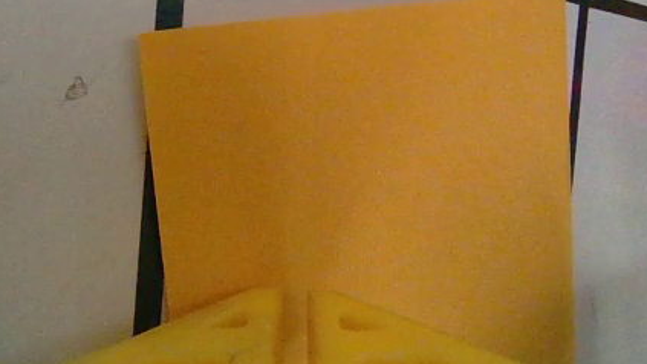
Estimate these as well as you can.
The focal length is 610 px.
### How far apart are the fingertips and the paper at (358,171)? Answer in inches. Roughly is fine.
1

